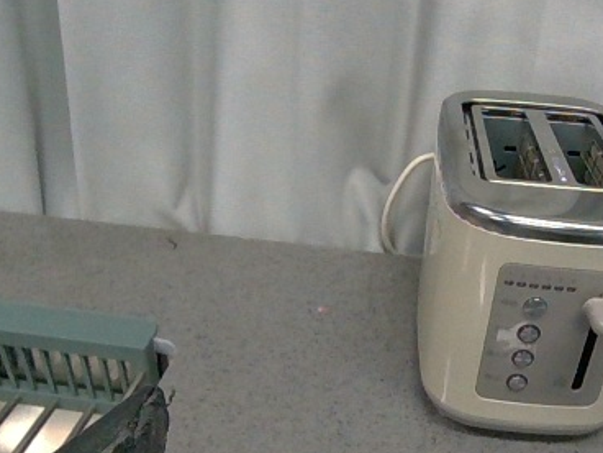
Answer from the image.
Forward distance along the gripper's pointing direction, fingertips to the toaster near [556, 222]? No need to be exact. Say it as you would aloud.
Answer:
Twenty-seven centimetres
What's the sideways correction so the jaws line up with the toaster near [556, 222]? No need to be exact. Say it as you would aloud.
Answer:
Right by ten centimetres
